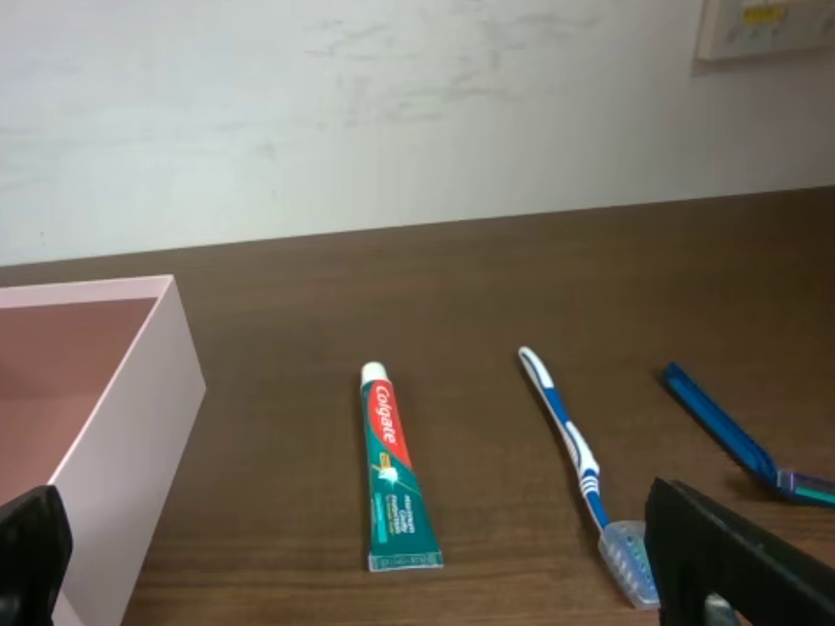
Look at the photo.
camera range to the toothbrush located at x=633, y=553:
3.4 inches
lateral move to align with the toothpaste tube located at x=403, y=538:
right: 1.1 inches
left or right the toothbrush located at x=633, y=553:
right
distance from fingertips to the blue razor located at x=805, y=487:
11.4 inches
the toothpaste tube located at x=403, y=538 distance from lens:
10.7 inches
